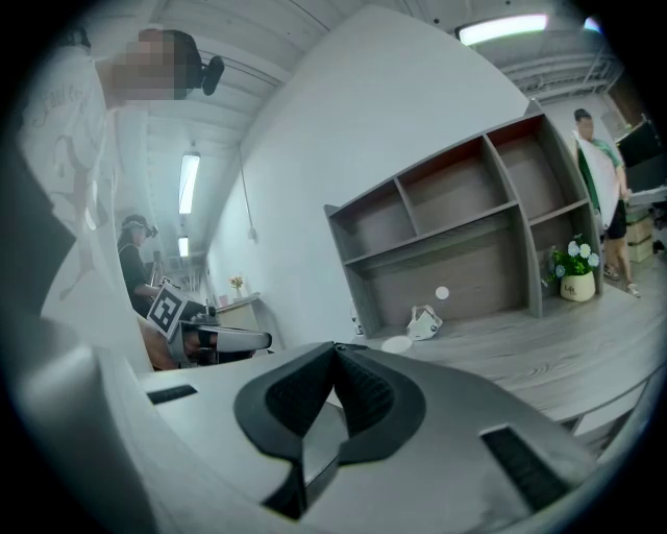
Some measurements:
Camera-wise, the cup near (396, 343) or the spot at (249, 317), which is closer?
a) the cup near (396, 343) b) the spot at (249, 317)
a)
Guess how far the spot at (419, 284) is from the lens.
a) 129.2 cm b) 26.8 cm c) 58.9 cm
c)
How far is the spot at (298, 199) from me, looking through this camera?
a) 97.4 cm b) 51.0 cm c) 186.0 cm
a)
